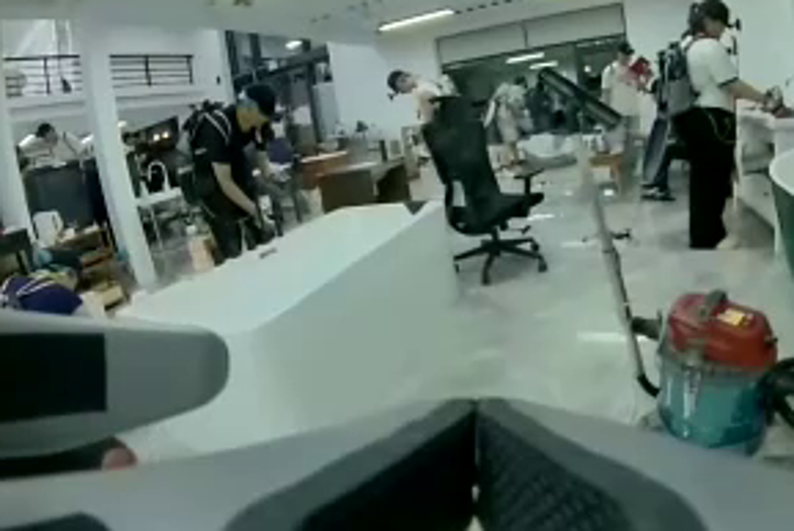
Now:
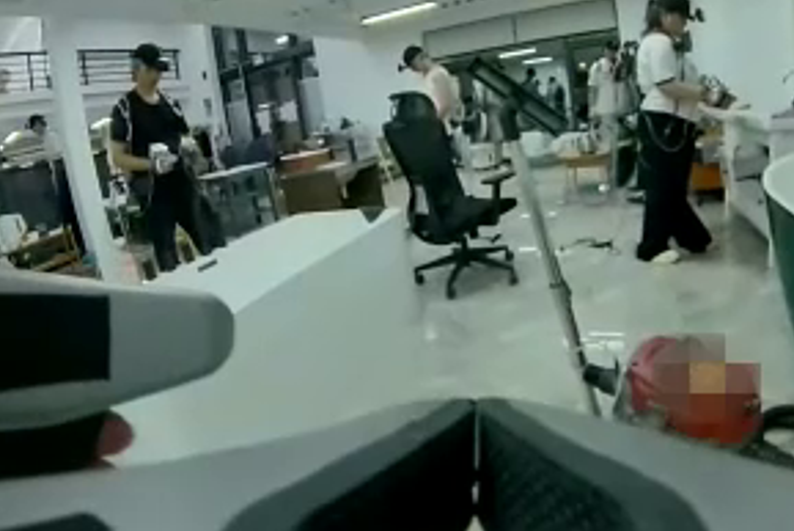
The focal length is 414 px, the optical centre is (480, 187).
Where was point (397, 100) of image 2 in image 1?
[437, 102]
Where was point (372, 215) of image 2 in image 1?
[414, 208]
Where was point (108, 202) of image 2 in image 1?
[140, 200]
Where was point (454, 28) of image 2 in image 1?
[467, 34]
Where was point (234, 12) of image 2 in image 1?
[259, 18]
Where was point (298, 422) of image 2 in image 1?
[368, 388]
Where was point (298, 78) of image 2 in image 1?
[311, 83]
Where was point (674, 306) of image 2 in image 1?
[694, 286]
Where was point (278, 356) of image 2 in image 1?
[354, 326]
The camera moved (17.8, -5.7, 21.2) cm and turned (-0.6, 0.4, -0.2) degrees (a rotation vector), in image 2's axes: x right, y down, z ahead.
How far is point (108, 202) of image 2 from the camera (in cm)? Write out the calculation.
Same point in image 1: (140, 200)
Lens distortion: too large to triangulate
Depth ~ 320.8 cm
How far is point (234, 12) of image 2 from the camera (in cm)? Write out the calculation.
Same point in image 1: (259, 18)
Lens distortion: too large to triangulate
Depth ~ 435.8 cm
